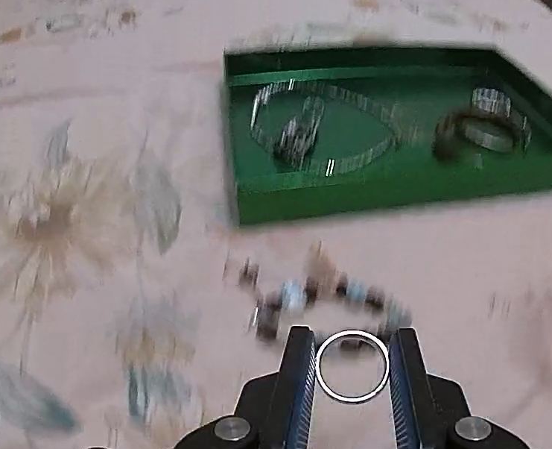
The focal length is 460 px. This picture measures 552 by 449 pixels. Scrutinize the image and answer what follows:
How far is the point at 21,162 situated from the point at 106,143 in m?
0.079

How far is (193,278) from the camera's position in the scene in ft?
0.843

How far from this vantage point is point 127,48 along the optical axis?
1.667 ft

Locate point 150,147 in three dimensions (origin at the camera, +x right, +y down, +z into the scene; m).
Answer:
(-0.100, -0.059, 0.349)

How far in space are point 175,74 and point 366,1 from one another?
369mm

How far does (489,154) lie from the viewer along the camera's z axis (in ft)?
1.134

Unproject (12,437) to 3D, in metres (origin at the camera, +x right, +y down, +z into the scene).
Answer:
(-0.132, 0.101, 0.179)

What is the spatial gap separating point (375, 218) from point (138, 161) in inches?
7.09

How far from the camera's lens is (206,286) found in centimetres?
25.3

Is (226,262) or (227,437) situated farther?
(226,262)

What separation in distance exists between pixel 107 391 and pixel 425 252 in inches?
7.76

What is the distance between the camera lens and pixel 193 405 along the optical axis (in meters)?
0.200

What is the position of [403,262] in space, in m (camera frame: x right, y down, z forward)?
(0.075, 0.023, 0.263)

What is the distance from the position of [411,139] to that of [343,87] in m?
0.103

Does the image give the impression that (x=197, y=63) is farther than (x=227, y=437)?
Yes

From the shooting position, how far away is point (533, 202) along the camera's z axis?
29.9cm

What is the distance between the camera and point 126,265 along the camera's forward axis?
0.861 ft

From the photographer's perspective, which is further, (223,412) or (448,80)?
(448,80)

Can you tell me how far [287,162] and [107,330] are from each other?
0.178m

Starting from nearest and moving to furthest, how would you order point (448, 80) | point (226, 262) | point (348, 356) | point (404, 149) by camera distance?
point (348, 356) → point (226, 262) → point (404, 149) → point (448, 80)

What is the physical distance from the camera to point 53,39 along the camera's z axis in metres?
0.561

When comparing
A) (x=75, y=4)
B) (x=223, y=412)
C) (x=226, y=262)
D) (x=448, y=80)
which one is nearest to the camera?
(x=223, y=412)

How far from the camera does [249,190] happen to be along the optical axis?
26.9 cm
